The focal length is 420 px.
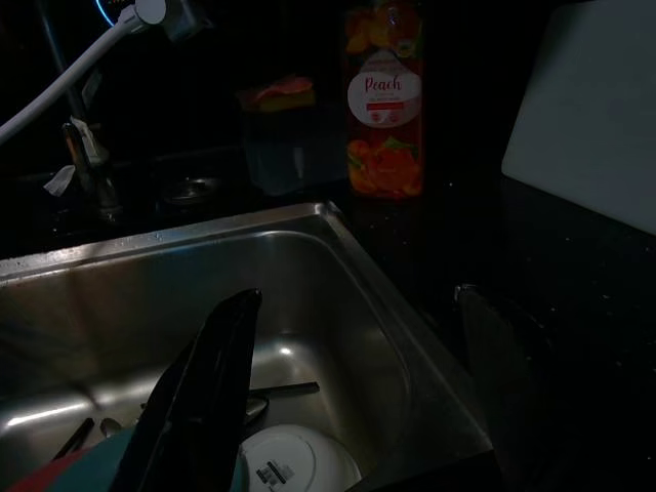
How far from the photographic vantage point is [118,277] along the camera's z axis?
0.504 meters

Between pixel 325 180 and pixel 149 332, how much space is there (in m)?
0.309

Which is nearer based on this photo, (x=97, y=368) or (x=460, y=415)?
(x=460, y=415)

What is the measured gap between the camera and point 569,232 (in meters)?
0.382

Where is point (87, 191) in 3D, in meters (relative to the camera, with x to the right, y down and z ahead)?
(-0.289, -0.052, 0.503)

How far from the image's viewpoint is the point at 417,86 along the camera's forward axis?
0.432 metres

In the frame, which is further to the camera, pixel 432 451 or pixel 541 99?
pixel 541 99

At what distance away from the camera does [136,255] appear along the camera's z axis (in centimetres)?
50.2

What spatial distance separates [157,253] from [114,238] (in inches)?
2.42

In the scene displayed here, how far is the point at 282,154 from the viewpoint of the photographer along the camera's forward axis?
528 mm

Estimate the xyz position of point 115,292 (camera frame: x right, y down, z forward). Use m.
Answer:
(-0.260, 0.072, 0.511)

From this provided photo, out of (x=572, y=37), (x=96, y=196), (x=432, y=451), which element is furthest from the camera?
(x=96, y=196)

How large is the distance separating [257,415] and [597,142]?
0.481 m

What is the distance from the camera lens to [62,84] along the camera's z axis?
374 mm

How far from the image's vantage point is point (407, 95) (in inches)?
17.12

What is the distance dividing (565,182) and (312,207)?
29.5 cm

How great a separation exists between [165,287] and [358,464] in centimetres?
30.8

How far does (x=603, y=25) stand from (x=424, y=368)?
0.389 metres

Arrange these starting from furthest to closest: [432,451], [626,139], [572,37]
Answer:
[572,37], [626,139], [432,451]

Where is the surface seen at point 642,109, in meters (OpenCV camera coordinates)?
(0.289, -0.113, 0.376)

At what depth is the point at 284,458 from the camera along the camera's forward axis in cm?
40.0

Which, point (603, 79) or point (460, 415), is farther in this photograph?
point (603, 79)

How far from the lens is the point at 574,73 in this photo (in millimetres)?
440
